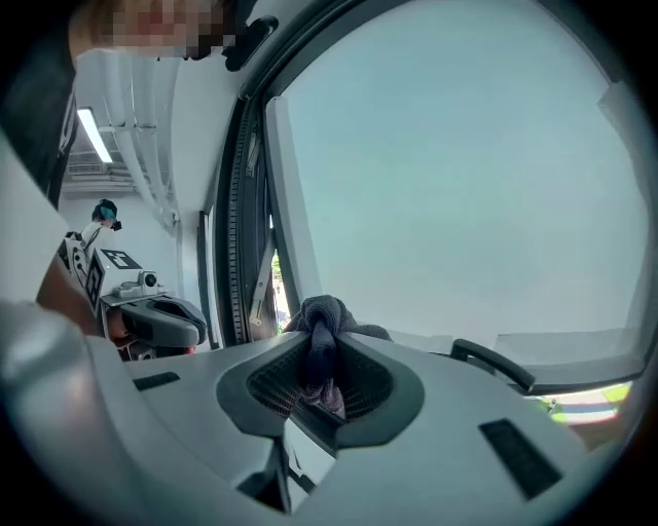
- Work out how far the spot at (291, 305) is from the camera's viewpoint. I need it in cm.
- ~42.9 centimetres
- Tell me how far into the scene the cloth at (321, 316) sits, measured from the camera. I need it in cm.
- ~10.3 centimetres
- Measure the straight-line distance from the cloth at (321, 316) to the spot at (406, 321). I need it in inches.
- ~8.6 inches
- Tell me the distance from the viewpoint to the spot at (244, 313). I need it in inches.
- ~13.4 inches
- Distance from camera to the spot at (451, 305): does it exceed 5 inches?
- yes
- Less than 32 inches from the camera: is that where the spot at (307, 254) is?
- yes
